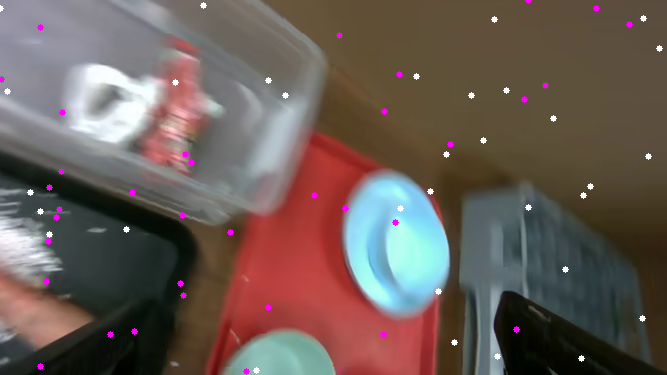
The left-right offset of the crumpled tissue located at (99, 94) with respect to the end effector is 0.198 m left.
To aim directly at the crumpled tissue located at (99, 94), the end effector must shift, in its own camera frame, up.
